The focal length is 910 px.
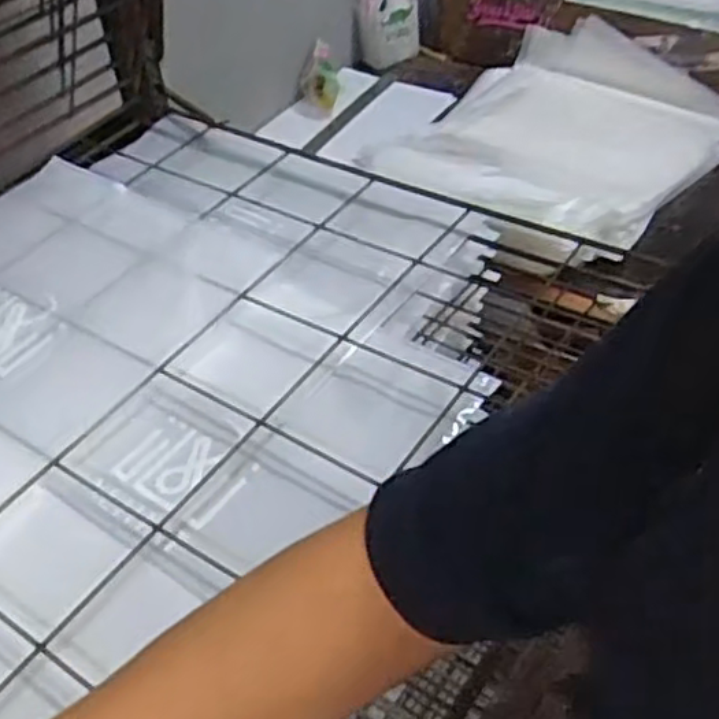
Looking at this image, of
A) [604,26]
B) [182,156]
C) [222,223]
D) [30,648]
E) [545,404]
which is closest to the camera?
[30,648]

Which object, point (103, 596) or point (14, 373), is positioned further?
point (14, 373)

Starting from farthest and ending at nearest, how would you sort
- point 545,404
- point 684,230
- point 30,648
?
point 684,230 → point 545,404 → point 30,648

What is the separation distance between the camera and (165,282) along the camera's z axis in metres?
0.756

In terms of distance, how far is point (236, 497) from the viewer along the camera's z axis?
2.058 ft

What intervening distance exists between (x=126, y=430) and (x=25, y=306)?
16.3 centimetres

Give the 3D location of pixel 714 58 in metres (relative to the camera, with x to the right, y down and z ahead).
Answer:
(0.494, -0.420, 1.264)

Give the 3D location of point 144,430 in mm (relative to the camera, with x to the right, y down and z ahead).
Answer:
(-157, 52, 666)

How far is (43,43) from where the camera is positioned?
2.744 ft

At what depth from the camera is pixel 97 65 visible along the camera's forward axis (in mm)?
912

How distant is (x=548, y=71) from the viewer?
1.399 metres

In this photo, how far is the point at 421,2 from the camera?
1455 millimetres

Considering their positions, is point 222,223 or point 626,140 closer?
point 222,223

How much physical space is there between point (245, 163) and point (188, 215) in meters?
0.104

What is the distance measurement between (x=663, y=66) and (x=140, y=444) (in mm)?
994

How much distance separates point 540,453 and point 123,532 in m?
0.304

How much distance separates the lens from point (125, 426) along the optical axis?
0.665 meters

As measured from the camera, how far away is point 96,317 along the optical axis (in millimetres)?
730

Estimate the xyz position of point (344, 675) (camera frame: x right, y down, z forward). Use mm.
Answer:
(-7, 139, 404)

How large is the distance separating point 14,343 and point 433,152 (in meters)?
0.667

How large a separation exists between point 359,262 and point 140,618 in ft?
1.137

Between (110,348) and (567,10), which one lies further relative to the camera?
(567,10)

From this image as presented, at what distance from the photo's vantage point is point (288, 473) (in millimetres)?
634
